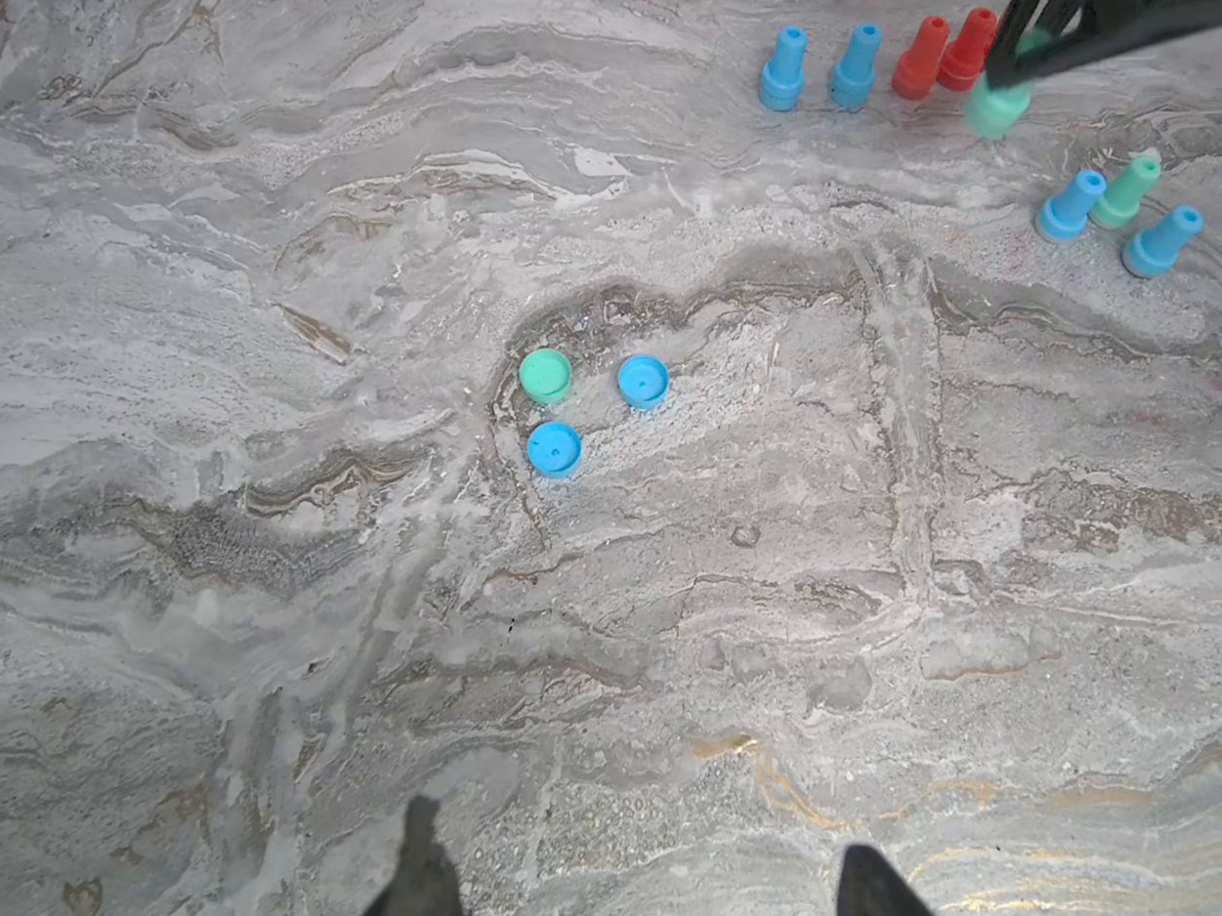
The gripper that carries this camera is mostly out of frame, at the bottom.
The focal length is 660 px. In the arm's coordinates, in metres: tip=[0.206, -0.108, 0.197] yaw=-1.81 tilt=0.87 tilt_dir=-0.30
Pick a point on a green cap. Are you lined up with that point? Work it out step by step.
Green cap: at (547, 375)
Where the gripper would land if lowered vertically: (615, 839)
Offset right in the image ≈ -0.039 m
Offset up in the image ≈ 0.203 m
Image right, in the arm's axes = (cos(yaw), sin(yaw)) = (cos(-1.81), sin(-1.81)) = (-0.237, -0.972)
Image up, in the arm's axes = (-sin(yaw), cos(yaw)) = (0.972, -0.237)
Move = offset right × image right + offset up × image up = -0.039 × (-0.237, -0.972) + 0.203 × (0.972, -0.237) = (0.207, -0.010) m
Target = tip + move = (0.206, -0.108) + (0.207, -0.010) = (0.413, -0.118) m
Distance to move = √(0.207² + (-0.010)²) = 0.207 m
Lined up (within 0.02 m)? 0.207 ≥ 0.02, so no
